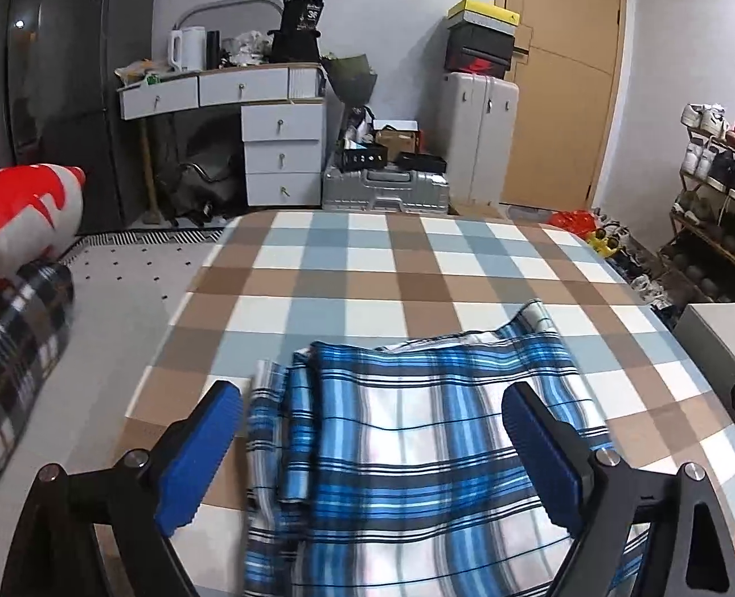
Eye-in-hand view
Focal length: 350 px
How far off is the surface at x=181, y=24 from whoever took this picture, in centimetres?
125.0 centimeters
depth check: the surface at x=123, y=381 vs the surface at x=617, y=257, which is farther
the surface at x=617, y=257
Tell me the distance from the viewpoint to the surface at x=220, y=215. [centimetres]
158.5 centimeters
